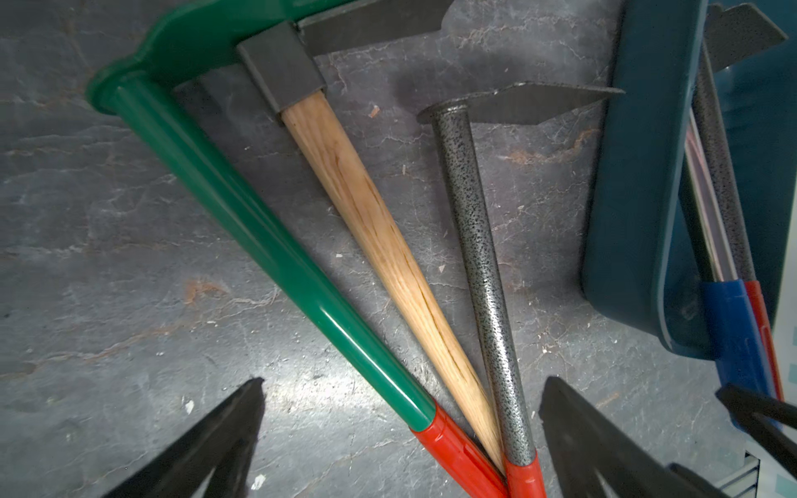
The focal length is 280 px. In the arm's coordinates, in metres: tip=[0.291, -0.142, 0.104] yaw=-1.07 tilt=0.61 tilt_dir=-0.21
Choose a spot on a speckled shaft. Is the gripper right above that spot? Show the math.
Speckled shaft: at (449, 120)
Spot straight below the gripper: (351, 336)
Error right in the picture ≈ 0.053 m
Error up in the picture ≈ 0.115 m
Picture right, in the arm's axes = (cos(yaw), sin(yaw)) = (cos(-1.07), sin(-1.07)) = (0.480, -0.877)
Picture up, in the arm's axes = (-sin(yaw), cos(yaw)) = (0.877, 0.480)
Move = error right × picture right + error up × picture up = 0.053 × (0.480, -0.877) + 0.115 × (0.877, 0.480) = (0.126, 0.009) m
New position = tip + move = (0.291, -0.142) + (0.126, 0.009) = (0.417, -0.133) m
Distance to move = √(0.126² + 0.009²) = 0.126 m
Lined up (within 0.02 m)? 0.126 ≥ 0.02, so no
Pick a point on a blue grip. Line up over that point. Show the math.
Blue grip: at (720, 303)
Spot straight below the gripper: (351, 336)
Error right in the picture ≈ 0.291 m
Error up in the picture ≈ 0.000 m
Picture right, in the arm's axes = (cos(yaw), sin(yaw)) = (cos(-1.07), sin(-1.07)) = (0.480, -0.877)
Picture up, in the arm's axes = (-sin(yaw), cos(yaw)) = (0.877, 0.480)
Move = error right × picture right + error up × picture up = 0.291 × (0.480, -0.877) + 0.000 × (0.877, 0.480) = (0.140, -0.255) m
New position = tip + move = (0.291, -0.142) + (0.140, -0.255) = (0.431, -0.397) m
Distance to move = √(0.140² + (-0.255)²) = 0.291 m
Lined up before the move (within 0.02 m)? 0.291 ≥ 0.02, so no
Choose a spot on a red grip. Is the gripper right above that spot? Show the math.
Red grip: at (452, 448)
Spot straight below the gripper: (351, 336)
Error right in the picture ≈ 0.069 m
Error up in the picture ≈ -0.081 m
Picture right, in the arm's axes = (cos(yaw), sin(yaw)) = (cos(-1.07), sin(-1.07)) = (0.480, -0.877)
Picture up, in the arm's axes = (-sin(yaw), cos(yaw)) = (0.877, 0.480)
Move = error right × picture right + error up × picture up = 0.069 × (0.480, -0.877) + (-0.081) × (0.877, 0.480) = (-0.038, -0.099) m
New position = tip + move = (0.291, -0.142) + (-0.038, -0.099) = (0.253, -0.241) m
Distance to move = √((-0.038)² + (-0.099)²) = 0.106 m
Lined up (within 0.02 m)? 0.106 ≥ 0.02, so no
